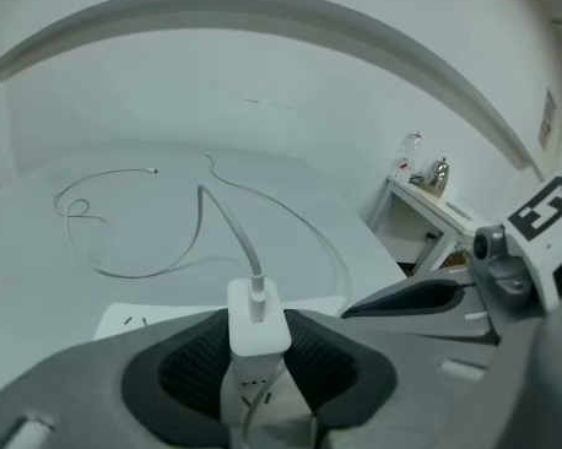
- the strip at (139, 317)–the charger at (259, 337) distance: 9 cm.
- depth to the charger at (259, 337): 9 cm.
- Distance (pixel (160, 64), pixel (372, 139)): 119 cm.
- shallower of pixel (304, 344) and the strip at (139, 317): Pixel (304, 344).
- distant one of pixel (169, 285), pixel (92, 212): Pixel (92, 212).
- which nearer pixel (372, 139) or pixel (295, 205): Pixel (295, 205).
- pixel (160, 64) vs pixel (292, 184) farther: Pixel (160, 64).
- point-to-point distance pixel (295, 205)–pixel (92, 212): 39 cm.
